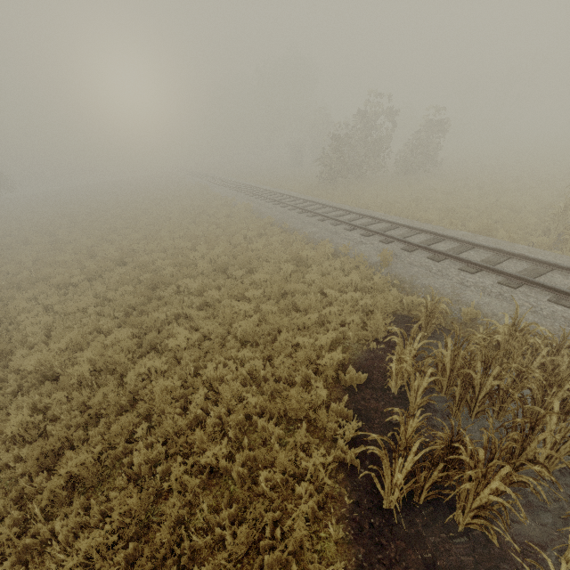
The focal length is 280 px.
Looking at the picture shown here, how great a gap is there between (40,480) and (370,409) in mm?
6195

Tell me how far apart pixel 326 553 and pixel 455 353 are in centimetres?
398

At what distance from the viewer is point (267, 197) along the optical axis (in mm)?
22766

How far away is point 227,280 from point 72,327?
540 cm

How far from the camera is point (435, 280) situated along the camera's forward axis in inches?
363

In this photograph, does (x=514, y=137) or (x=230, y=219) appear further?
(x=514, y=137)

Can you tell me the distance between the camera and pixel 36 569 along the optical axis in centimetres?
406

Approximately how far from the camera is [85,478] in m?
5.14

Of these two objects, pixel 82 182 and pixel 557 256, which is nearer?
pixel 557 256

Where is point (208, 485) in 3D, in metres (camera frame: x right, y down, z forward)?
(-1.31, 3.47, 4.92)

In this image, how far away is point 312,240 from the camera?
14.3m

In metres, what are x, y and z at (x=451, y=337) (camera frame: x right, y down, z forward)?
(4.46, 1.39, 7.62)

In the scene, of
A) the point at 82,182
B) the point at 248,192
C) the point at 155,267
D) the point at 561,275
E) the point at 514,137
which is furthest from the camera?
the point at 82,182

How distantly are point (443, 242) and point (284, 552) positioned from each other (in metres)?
11.3

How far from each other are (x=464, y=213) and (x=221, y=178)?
31.2 meters

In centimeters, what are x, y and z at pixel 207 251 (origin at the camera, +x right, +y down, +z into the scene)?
(-393, -169, 1439)

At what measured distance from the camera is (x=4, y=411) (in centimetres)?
657

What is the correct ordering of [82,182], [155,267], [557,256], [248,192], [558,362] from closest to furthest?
1. [558,362]
2. [557,256]
3. [155,267]
4. [248,192]
5. [82,182]

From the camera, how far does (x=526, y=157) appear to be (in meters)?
30.2

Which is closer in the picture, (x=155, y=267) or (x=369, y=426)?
(x=369, y=426)

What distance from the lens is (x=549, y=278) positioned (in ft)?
27.5

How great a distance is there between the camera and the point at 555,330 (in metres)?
6.64
